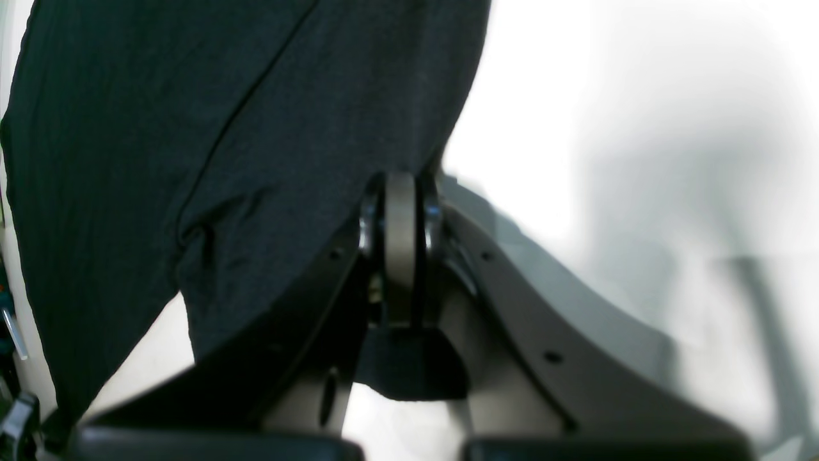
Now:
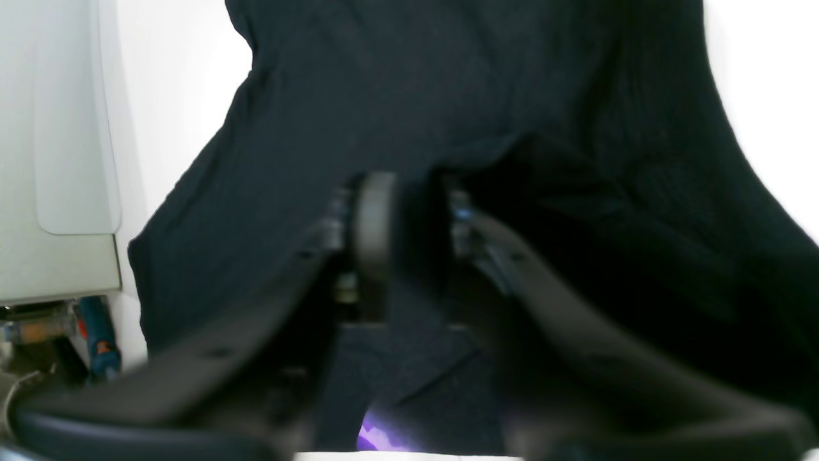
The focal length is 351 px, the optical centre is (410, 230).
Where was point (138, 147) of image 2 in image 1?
out of view
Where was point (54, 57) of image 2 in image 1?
out of view
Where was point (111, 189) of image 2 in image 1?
out of view
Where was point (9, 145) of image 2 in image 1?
out of view
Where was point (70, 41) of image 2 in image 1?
out of view
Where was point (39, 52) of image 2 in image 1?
out of view
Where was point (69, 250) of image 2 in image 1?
out of view
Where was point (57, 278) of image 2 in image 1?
out of view
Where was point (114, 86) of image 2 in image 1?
out of view
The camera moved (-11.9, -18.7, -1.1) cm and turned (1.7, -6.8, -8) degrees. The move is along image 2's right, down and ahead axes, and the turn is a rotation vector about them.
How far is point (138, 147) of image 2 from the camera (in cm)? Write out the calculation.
Match in image 1: out of view, so can't triangulate
Depth by eye ≈ 54.4 cm
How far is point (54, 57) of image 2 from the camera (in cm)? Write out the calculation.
Match in image 1: out of view, so can't triangulate
Depth by eye ≈ 58.2 cm
